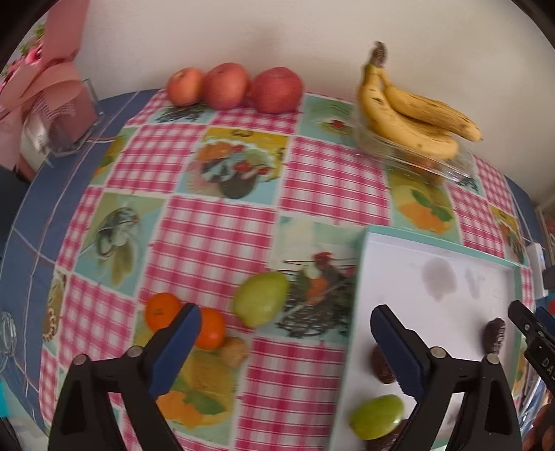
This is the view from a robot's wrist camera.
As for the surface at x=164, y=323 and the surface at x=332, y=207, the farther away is the surface at x=332, y=207.
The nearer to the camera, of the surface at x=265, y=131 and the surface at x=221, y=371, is the surface at x=221, y=371.
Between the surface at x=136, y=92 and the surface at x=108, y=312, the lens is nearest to the surface at x=108, y=312.
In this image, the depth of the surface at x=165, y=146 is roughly 0.264 m.
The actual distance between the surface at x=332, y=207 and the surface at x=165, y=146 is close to 0.233 m.
